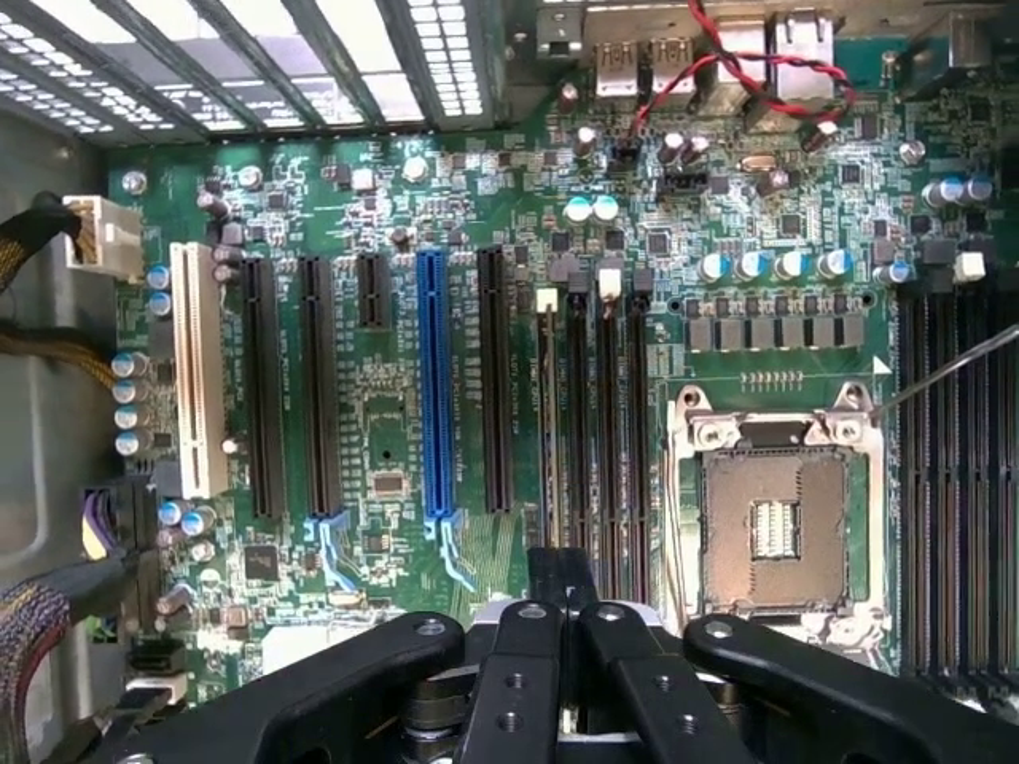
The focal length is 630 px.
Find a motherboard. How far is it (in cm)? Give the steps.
Location: (422, 358)
Endpoints: (118, 388), (951, 352)
Span in pixels = sqrt((951 - 118)^2 + (388 - 352)^2) = 834 px
Physical span: about 28.5 cm
Distance = focal length * physical span / span in pixels = 630 * 28.5 / 834 = 21.5 cm
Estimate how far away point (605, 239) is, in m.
0.217
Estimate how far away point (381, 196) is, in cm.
21.9
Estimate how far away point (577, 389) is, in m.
0.215
